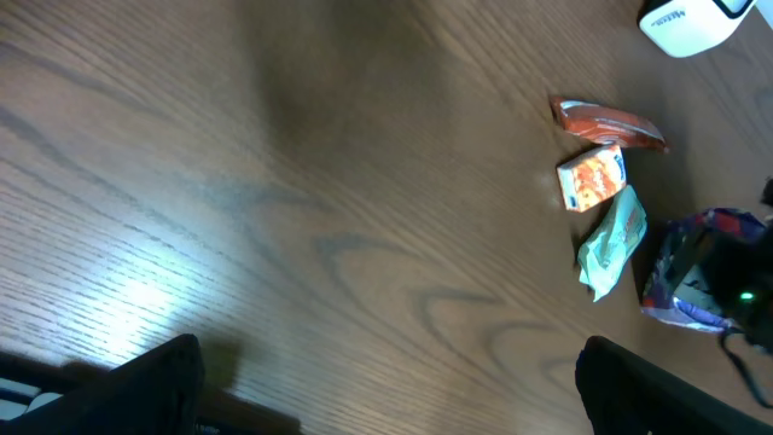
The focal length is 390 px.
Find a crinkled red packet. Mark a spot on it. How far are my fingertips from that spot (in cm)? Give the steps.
Where the fingertips would meet: pixel (385, 357), depth ~ 9.5 cm
Crinkled red packet: pixel (608, 126), depth ~ 41.7 cm
Forward = object depth - fingertip depth = 41.7 - 9.5 = 32.2 cm
Right of the fingertips ~ 23.5 cm
Down from the fingertips ~ -13.2 cm
Distance = sqrt(forward**2 + right**2 + down**2) = sqrt(32.2**2 + 23.5**2 + (-13.2)**2) = 42.0 cm
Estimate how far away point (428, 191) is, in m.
0.38
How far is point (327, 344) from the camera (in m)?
0.36
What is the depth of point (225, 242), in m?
0.32
